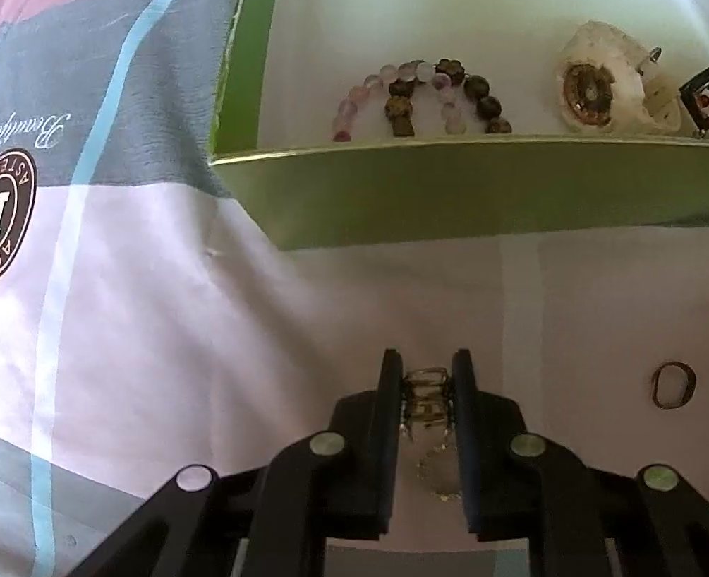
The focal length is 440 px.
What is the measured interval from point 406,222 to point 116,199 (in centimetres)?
13.5

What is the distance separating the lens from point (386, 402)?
9.4 cm

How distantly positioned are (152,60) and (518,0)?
203mm

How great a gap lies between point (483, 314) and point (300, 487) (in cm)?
10.4

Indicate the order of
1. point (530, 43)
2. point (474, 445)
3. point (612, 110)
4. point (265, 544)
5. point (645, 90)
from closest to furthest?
point (265, 544) → point (474, 445) → point (612, 110) → point (645, 90) → point (530, 43)

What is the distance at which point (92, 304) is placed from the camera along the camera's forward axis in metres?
0.168

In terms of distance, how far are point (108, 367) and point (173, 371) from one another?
34 mm

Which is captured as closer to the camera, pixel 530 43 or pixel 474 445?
pixel 474 445

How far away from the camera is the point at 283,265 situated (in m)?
0.164

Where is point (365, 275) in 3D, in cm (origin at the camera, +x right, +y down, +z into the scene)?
(0.4, -0.5, 16.0)

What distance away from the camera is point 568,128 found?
16.6 centimetres

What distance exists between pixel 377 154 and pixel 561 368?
106 mm

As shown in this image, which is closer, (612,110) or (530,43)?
(612,110)

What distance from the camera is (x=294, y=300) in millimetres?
161

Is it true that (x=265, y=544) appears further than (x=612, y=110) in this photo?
No

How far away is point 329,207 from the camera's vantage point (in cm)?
12.6

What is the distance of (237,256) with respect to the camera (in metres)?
0.166

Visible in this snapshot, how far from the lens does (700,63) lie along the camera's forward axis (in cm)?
17.0

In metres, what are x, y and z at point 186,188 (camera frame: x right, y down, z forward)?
(-0.073, -0.041, 0.174)

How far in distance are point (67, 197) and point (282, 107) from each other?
120 millimetres

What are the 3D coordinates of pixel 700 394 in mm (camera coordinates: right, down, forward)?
(142, 49, 136)

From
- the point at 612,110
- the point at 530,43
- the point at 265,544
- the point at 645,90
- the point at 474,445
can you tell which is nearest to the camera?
the point at 265,544

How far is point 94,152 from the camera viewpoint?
0.607ft
